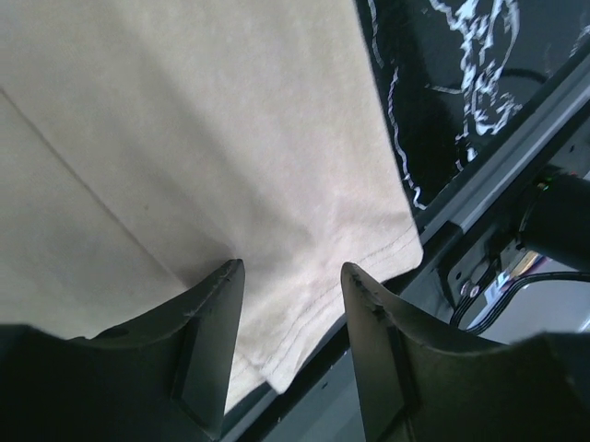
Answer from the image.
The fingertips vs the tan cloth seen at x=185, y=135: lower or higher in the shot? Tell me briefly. In the shot, the fingertips appear lower than the tan cloth seen at x=185, y=135.
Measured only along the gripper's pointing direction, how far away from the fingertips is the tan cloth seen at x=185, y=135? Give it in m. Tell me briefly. Around 0.018 metres forward.
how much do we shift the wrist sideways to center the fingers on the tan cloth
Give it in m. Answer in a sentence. My estimate is 0.035 metres to the left.
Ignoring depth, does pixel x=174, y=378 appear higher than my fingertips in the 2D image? No.
